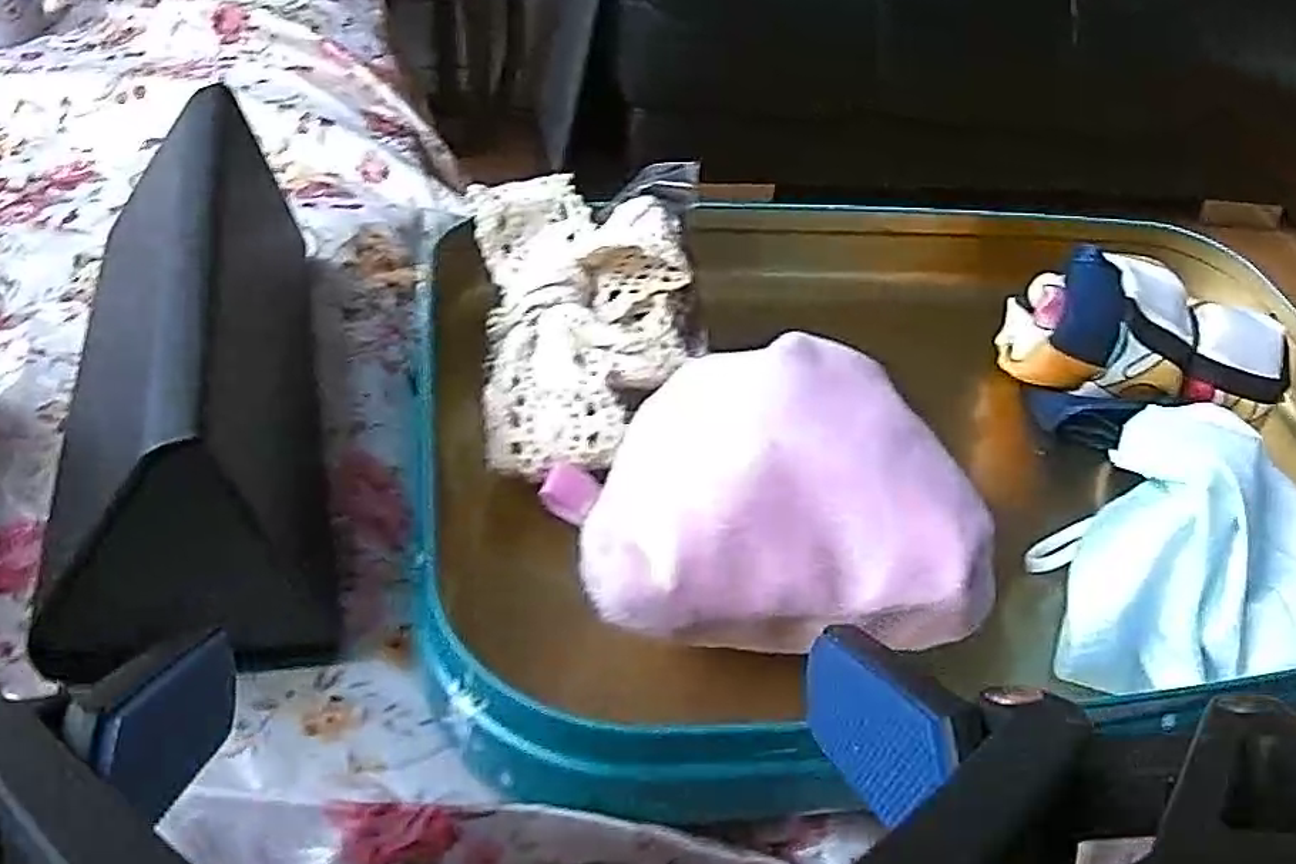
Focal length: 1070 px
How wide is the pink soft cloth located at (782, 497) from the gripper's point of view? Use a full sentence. The estimated width of the pink soft cloth located at (782, 497) is 6.1 centimeters.
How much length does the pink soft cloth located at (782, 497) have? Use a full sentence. A ruler laid along the pink soft cloth located at (782, 497) would read about 8.8 centimeters.
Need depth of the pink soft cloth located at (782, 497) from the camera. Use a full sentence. The range from the camera to the pink soft cloth located at (782, 497) is 19.5 centimeters.
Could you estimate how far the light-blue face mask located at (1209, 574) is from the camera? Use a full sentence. The distance between the lens and the light-blue face mask located at (1209, 574) is 19.4 centimeters.
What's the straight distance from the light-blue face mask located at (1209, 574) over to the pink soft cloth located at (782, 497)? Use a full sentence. The real-world distance between the light-blue face mask located at (1209, 574) and the pink soft cloth located at (782, 497) is approximately 10.2 centimeters.
